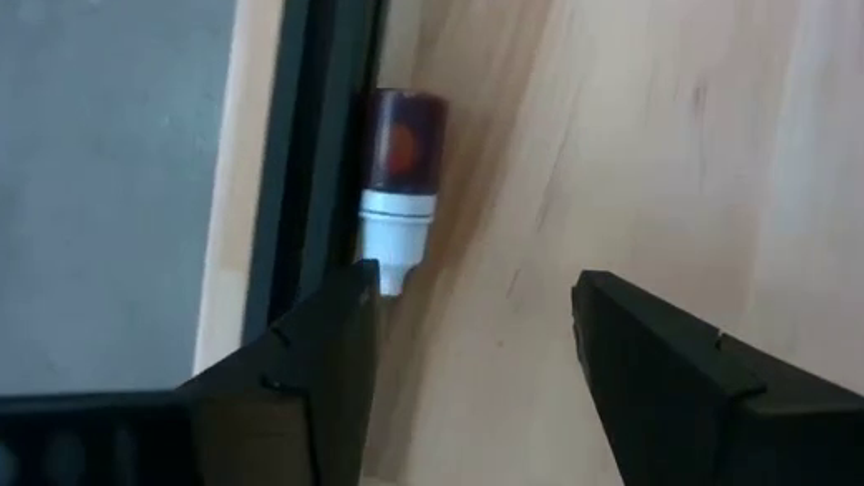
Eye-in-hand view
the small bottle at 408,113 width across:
0.017 m
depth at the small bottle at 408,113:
0.123 m
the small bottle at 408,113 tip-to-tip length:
0.049 m
